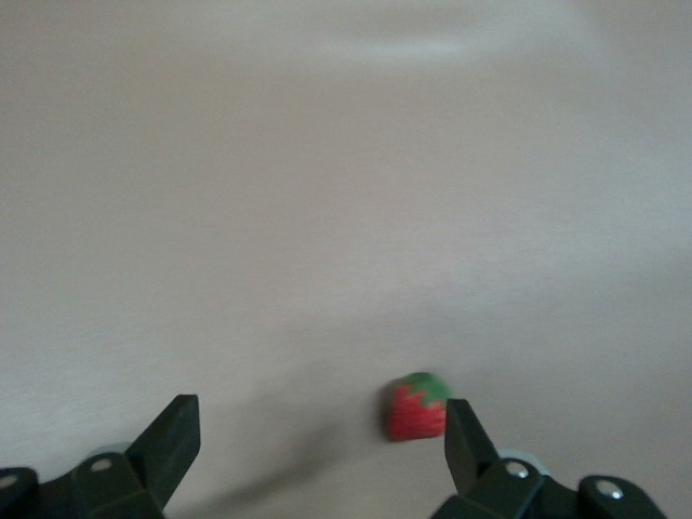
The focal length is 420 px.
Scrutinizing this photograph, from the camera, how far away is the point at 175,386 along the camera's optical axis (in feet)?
0.69

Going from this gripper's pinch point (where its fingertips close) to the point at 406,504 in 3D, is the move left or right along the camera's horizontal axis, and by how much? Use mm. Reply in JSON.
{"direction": "right", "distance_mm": 40}

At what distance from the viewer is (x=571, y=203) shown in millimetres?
287

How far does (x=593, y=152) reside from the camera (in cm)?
30.3

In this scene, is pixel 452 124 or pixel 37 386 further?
pixel 452 124

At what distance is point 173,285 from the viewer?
0.726 feet

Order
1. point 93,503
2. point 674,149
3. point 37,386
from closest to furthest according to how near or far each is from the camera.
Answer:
point 93,503 → point 37,386 → point 674,149

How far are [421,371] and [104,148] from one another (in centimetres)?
21.7

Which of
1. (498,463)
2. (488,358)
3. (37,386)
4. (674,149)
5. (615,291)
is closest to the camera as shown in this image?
(498,463)

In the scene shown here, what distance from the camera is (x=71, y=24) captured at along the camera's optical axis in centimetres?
24.5

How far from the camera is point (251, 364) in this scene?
21.9 centimetres

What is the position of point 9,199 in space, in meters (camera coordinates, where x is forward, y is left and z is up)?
(0.216, 0.177, 0.034)

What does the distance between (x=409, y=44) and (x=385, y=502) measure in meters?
0.29

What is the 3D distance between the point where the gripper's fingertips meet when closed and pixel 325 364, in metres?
0.06

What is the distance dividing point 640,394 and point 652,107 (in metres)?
0.22

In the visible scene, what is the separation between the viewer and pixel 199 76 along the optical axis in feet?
0.83

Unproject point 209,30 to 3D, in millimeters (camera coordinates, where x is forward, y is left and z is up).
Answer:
(262, 89, 147)

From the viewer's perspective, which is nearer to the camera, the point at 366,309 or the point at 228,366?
the point at 228,366

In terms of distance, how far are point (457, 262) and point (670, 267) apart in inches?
6.39

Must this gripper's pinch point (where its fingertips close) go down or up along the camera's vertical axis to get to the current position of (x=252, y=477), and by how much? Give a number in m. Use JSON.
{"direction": "down", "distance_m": 0.044}

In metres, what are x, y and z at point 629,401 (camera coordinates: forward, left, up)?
(0.259, -0.175, -0.086)

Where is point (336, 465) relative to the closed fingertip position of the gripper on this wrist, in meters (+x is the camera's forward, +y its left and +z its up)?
(0.051, -0.004, -0.042)

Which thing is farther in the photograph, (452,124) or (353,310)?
(452,124)

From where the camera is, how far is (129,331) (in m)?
0.21

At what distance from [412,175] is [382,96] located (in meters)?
0.06

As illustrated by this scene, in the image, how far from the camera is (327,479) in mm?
213

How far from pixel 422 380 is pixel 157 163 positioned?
0.619 ft
